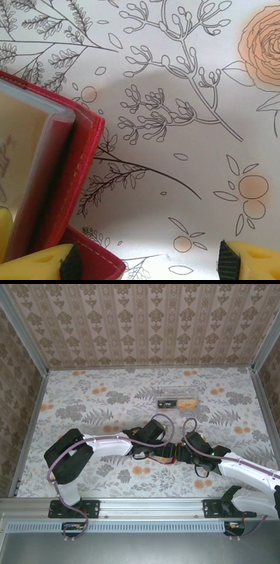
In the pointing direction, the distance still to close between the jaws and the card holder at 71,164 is 31 mm.
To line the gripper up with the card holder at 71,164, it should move 32 mm to the left and 18 mm up.
